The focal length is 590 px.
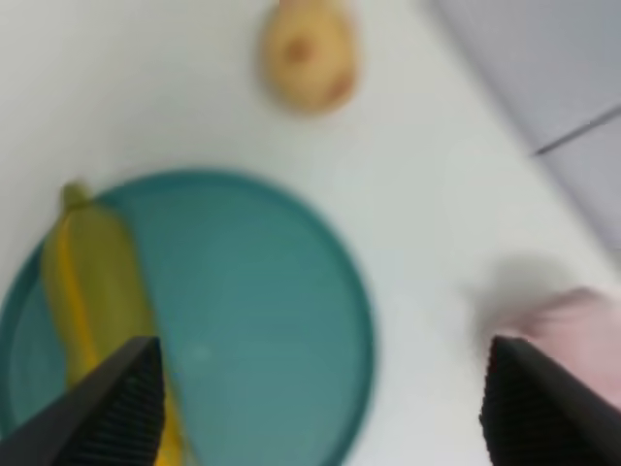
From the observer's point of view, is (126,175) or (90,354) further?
(126,175)

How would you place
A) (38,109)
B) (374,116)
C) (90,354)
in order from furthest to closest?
(374,116)
(38,109)
(90,354)

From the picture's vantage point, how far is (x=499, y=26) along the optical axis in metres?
0.449

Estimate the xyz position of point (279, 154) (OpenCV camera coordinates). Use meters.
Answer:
(-0.023, -0.054, 0.408)

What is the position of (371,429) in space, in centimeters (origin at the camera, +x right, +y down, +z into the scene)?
(3.8, 12.9, 39.1)

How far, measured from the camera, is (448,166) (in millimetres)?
447

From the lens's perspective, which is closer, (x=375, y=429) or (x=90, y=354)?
(x=90, y=354)

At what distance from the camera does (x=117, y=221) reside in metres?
0.348

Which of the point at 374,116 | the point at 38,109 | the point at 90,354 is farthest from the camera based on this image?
the point at 374,116

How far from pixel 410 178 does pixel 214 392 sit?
0.204 metres

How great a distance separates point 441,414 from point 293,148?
8.25 inches

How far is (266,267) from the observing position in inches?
15.21

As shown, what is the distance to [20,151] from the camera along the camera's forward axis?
359 mm

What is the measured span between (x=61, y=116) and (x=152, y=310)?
0.439 feet

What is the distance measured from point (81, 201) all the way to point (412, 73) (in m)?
0.255

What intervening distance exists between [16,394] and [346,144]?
0.260 metres

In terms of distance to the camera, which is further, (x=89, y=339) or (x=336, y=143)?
(x=336, y=143)

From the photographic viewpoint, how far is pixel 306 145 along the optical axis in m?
0.415

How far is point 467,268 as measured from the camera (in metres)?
0.436

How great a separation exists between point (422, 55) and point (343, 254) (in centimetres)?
17.2

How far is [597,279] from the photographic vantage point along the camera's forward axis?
0.468 meters

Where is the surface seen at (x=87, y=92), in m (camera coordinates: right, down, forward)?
(-0.143, -0.090, 0.379)

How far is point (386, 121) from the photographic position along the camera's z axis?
17.22 inches
